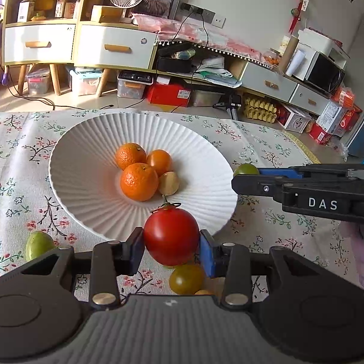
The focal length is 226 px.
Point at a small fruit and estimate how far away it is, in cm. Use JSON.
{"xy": [169, 183], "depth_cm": 24.8}
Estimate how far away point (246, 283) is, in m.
0.067
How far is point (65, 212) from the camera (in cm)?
20.8
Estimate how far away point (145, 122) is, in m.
0.306
